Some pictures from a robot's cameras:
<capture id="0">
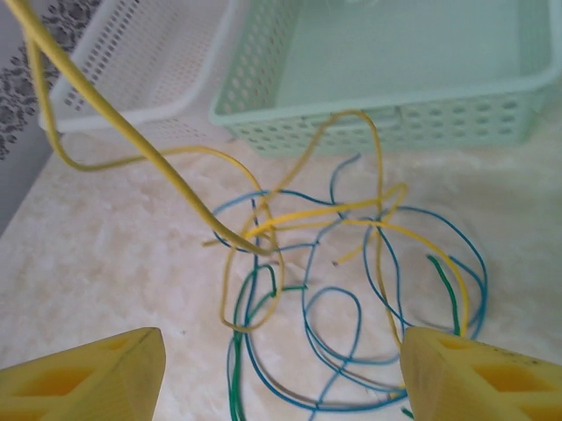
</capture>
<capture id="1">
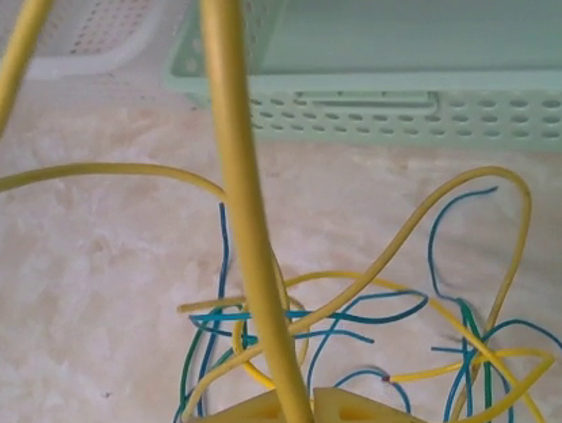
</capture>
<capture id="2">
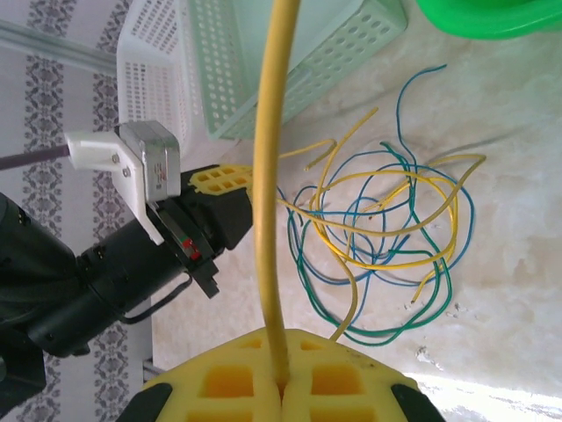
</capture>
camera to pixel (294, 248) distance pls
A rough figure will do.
Around 17 in.
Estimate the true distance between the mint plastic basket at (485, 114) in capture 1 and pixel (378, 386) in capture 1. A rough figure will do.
Straight line: 6 in.
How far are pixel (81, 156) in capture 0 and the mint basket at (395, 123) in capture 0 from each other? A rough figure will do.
Roughly 19 in in a straight line.
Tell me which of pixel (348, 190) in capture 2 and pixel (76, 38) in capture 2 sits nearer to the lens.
Closer: pixel (348, 190) in capture 2
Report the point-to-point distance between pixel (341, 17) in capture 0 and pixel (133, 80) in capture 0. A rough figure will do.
Straight line: 12 in.
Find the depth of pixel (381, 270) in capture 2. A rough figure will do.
13 in or so.
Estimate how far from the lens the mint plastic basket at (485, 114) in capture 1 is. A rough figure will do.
The depth is 10 in.
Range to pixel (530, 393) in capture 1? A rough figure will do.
The depth is 10 in.
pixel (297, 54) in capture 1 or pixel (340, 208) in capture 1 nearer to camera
That would be pixel (340, 208) in capture 1.
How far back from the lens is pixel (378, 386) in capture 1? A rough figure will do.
I'd estimate 11 in.
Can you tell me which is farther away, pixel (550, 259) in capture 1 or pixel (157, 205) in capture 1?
Pixel (157, 205) in capture 1, by depth.
